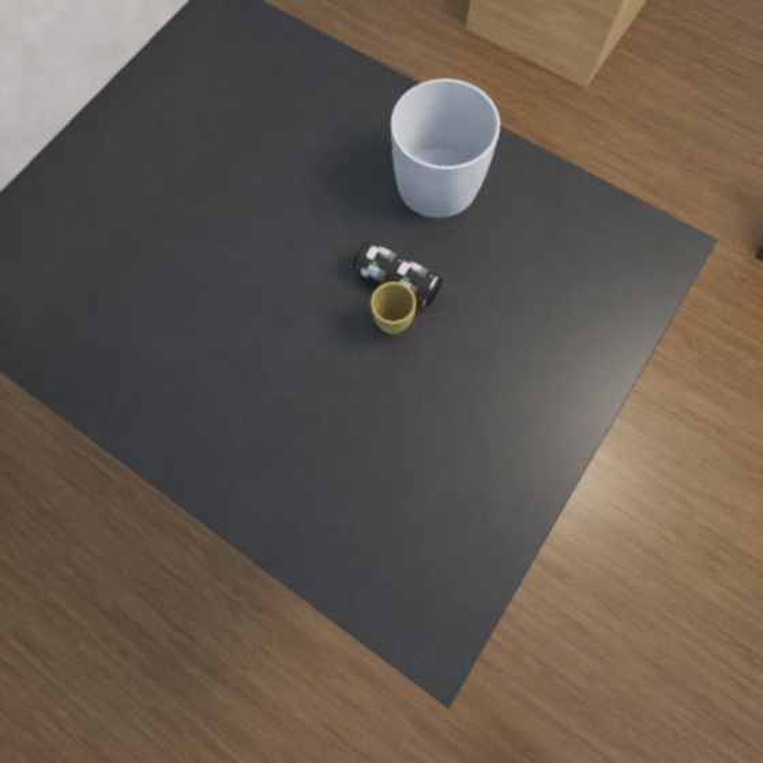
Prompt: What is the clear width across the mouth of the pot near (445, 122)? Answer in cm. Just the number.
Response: 15.0

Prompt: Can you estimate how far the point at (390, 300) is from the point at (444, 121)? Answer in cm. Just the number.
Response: 31.6

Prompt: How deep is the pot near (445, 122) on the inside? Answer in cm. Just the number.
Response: 13.3

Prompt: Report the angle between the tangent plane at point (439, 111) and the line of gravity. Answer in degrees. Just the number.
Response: 3

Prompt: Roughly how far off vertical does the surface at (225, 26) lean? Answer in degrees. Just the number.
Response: 90

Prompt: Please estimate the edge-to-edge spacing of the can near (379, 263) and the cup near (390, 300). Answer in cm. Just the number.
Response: 0.9

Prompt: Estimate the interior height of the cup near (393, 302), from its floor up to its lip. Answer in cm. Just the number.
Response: 7.0

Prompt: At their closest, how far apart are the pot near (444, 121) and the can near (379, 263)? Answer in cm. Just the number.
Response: 9.6

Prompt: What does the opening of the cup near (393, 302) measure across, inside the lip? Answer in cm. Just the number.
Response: 5.8

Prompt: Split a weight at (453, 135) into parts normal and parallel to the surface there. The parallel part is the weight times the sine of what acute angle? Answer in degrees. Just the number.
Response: 83

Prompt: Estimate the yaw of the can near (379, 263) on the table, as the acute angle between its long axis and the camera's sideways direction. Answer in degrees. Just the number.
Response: 29

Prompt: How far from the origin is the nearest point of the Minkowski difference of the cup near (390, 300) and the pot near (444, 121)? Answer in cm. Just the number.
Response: 15.7

